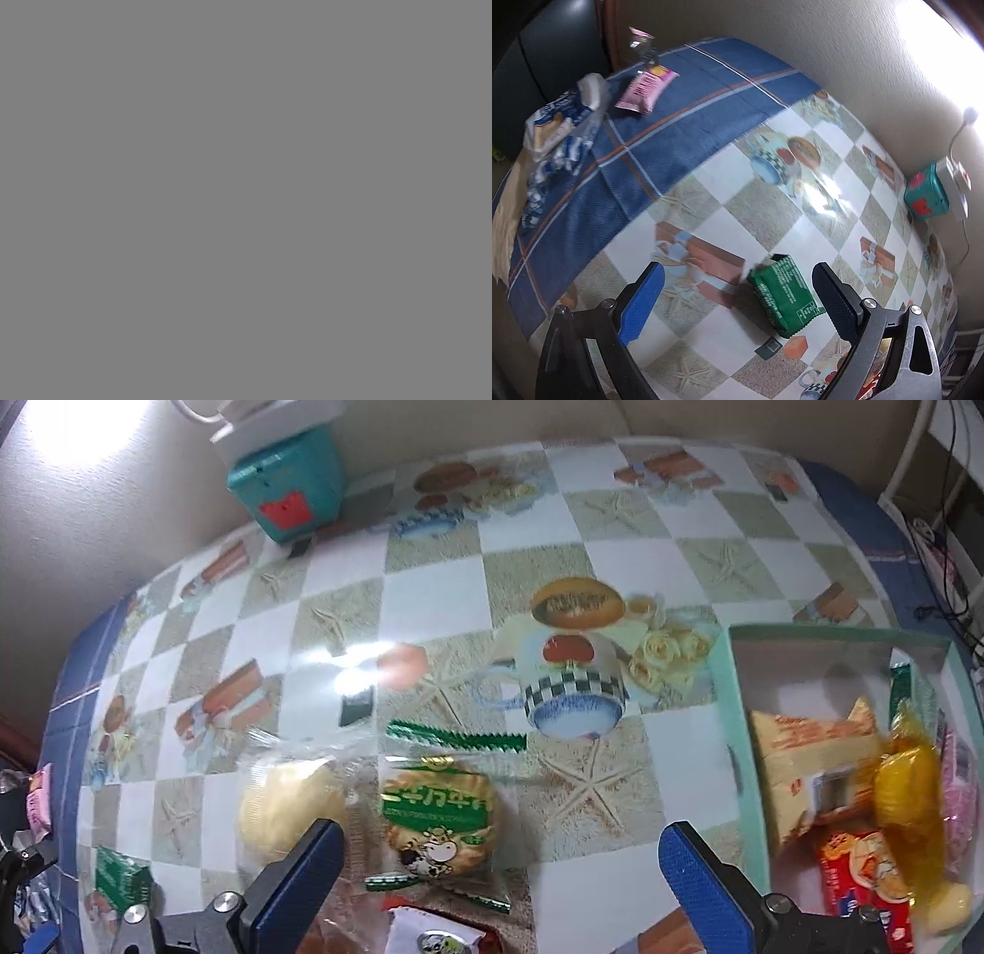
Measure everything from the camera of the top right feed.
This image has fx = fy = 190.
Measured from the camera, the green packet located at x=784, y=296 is 150 mm away.
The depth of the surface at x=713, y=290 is 165 mm.
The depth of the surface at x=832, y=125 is 270 mm.
